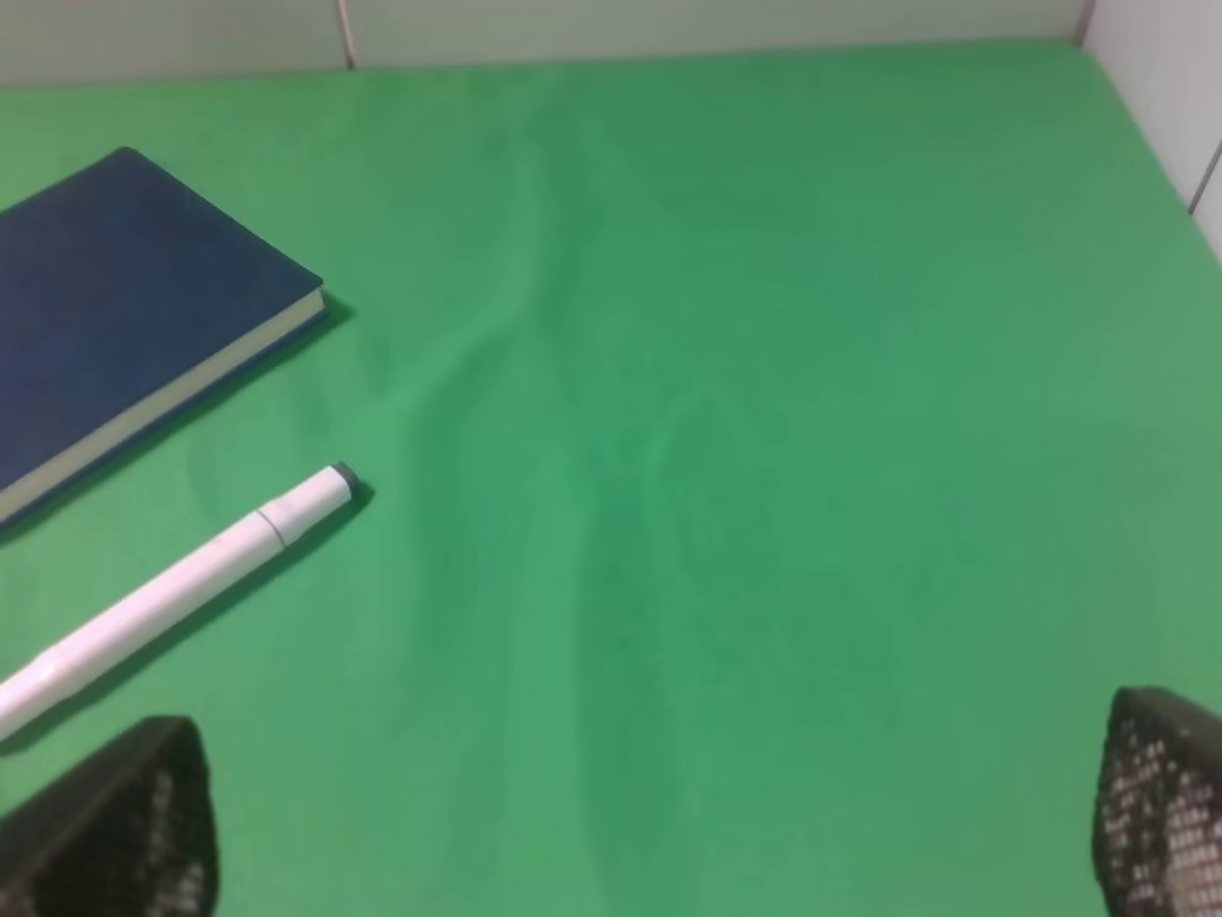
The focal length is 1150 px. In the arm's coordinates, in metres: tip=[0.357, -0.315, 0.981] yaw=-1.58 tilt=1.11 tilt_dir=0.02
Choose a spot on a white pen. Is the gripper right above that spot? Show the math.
White pen: at (100, 644)
Spot straight below the gripper: below the image
Gap right in the image: about -0.189 m
Gap up in the image: about 0.160 m
Image right, in the arm's axes = (cos(yaw), sin(yaw)) = (cos(-1.58), sin(-1.58)) = (-0.009, -1.000)
Image up, in the arm's axes = (-sin(yaw), cos(yaw)) = (1.000, -0.009)
Move = gap right * image right + gap up * image up = -0.189 * (-0.009, -1.000) + 0.160 * (1.000, -0.009) = (0.162, 0.188) m
Goal = tip + move = (0.357, -0.315) + (0.162, 0.188) = (0.519, -0.127) m
Length of the move = sqrt(0.162^2 + 0.188^2) = 0.248 m
Lined up (within 0.02 m)? 0.248 >= 0.02, so no
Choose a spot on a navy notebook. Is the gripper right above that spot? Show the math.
Navy notebook: at (138, 295)
Spot straight below the gripper: below the image
Gap right in the image: about -0.218 m
Gap up in the image: about 0.334 m
Image right, in the arm's axes = (cos(yaw), sin(yaw)) = (cos(-1.58), sin(-1.58)) = (-0.009, -1.000)
Image up, in the arm's axes = (-sin(yaw), cos(yaw)) = (1.000, -0.009)
Move = gap right * image right + gap up * image up = -0.218 * (-0.009, -1.000) + 0.334 * (1.000, -0.009) = (0.336, 0.215) m
Goal = tip + move = (0.357, -0.315) + (0.336, 0.215) = (0.693, -0.100) m
Length of the move = sqrt(0.336^2 + 0.215^2) = 0.399 m
Lined up (within 0.02 m)? 0.399 >= 0.02, so no
